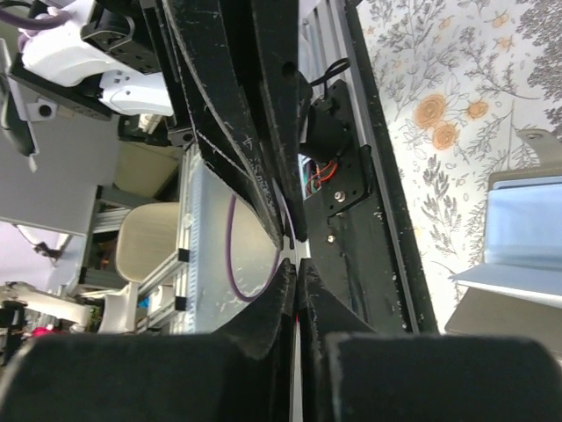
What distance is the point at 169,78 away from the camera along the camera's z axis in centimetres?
20.1

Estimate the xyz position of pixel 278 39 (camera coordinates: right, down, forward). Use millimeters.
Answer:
(-1, -76, 169)

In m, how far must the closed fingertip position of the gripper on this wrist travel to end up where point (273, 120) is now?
0.07

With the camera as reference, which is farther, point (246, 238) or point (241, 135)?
point (246, 238)

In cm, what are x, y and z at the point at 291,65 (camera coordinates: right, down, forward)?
(0.5, -6.7, 17.6)

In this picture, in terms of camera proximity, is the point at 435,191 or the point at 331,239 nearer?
the point at 435,191

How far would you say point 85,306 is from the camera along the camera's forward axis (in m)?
0.97

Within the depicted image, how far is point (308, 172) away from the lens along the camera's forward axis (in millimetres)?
555

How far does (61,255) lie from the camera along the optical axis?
281.6 centimetres

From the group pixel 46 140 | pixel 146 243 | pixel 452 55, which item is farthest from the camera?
pixel 46 140

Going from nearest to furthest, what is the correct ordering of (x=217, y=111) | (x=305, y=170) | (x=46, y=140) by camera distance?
(x=217, y=111), (x=305, y=170), (x=46, y=140)

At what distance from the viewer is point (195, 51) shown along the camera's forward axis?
16.1cm

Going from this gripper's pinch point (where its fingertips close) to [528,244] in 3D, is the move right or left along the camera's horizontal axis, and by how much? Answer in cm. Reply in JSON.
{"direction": "right", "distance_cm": 18.3}

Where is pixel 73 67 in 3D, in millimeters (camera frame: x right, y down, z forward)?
(-215, -149, 405)

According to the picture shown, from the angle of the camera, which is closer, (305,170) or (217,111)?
(217,111)

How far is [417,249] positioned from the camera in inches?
14.84

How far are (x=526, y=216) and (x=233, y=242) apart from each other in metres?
0.50

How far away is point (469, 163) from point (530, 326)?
0.554ft

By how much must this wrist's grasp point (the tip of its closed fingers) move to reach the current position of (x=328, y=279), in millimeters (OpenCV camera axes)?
(51, 63, 311)

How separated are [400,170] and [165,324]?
63.8 cm

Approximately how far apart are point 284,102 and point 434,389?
161mm

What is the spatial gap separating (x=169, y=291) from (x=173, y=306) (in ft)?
0.29

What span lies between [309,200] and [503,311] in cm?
31.2

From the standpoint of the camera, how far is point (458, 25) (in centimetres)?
40.3

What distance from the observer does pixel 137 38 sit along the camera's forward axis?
0.28m

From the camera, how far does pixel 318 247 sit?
1.613 feet

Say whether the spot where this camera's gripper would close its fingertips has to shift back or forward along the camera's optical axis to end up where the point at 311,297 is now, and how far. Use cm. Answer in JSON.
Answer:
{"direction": "back", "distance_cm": 5.2}
